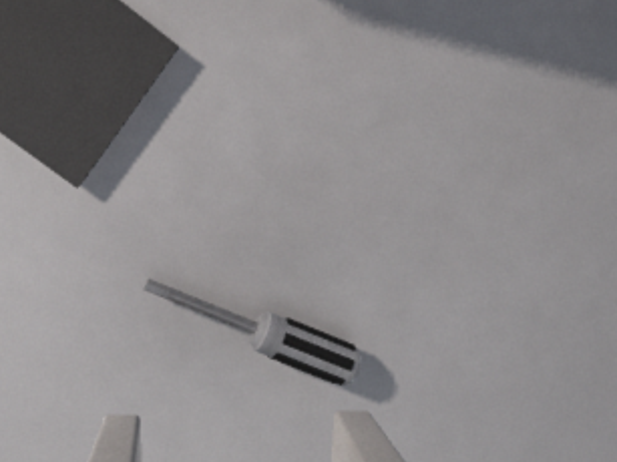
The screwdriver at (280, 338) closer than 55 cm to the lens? yes
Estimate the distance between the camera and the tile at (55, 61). 21.1 cm
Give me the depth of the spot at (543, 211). 27.0 cm
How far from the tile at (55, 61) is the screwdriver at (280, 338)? 13.7 cm
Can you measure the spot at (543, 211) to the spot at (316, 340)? 10.6 cm
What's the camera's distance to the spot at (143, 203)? 23.6 cm
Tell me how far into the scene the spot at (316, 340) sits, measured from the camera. 24.7 cm
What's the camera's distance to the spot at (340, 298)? 26.1 cm
